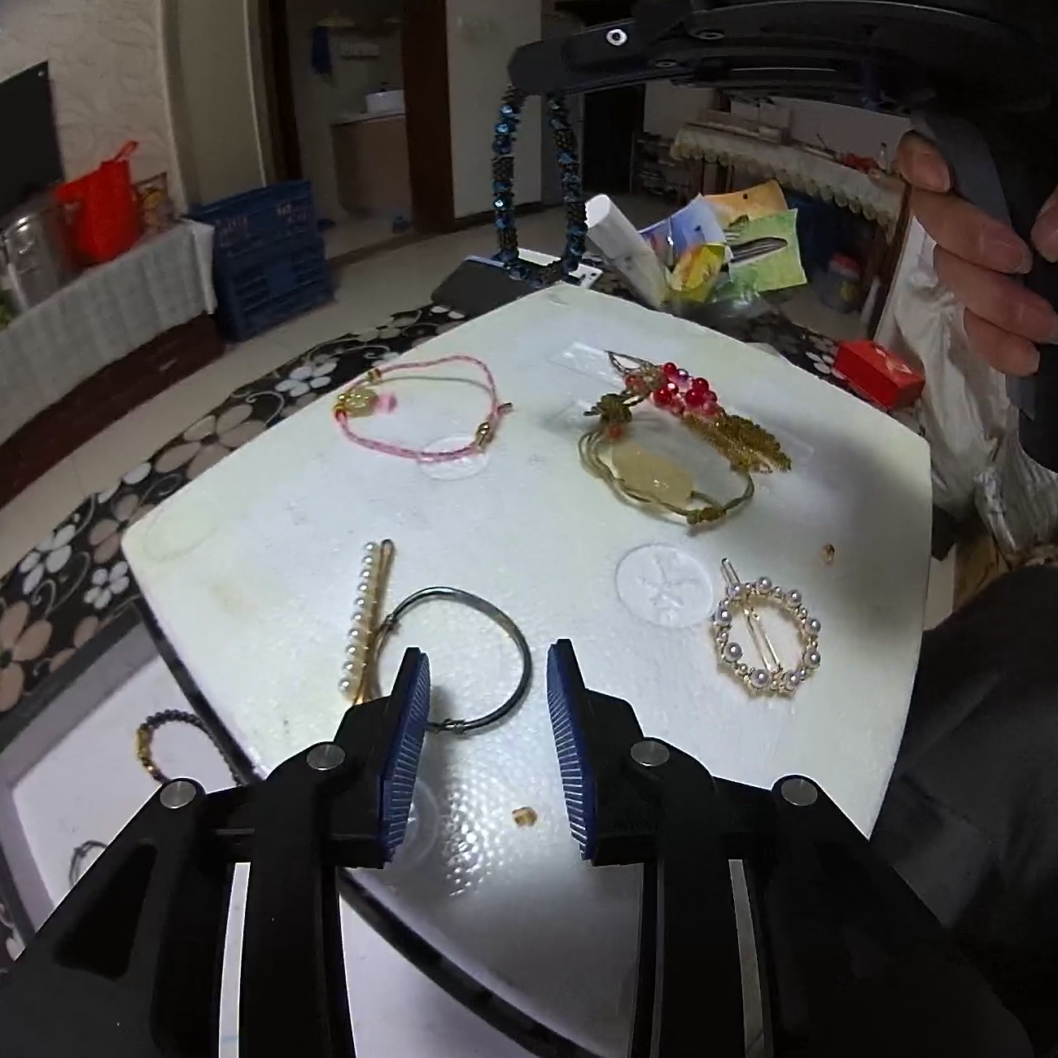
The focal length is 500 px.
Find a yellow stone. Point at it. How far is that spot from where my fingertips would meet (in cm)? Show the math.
Where the fingertips would meet: pixel (493, 669), depth ≈ 13.1 cm
Yellow stone: pixel (645, 472), depth ≈ 18.7 cm
Ahead = object depth − fingertip depth = 18.7 − 13.1 = 5.6 cm
Right of the fingertips ≈ 5.9 cm
Down from the fingertips ≈ -6.0 cm
Straight-line distance = √(ahead² + right² + down²) = √(5.6² + 5.9² + (-6.0)²) = 10.1 cm
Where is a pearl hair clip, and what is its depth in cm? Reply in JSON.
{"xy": [776, 681], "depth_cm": 12.9}
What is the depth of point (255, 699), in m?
0.131
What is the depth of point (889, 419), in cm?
23.1
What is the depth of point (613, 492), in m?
0.185
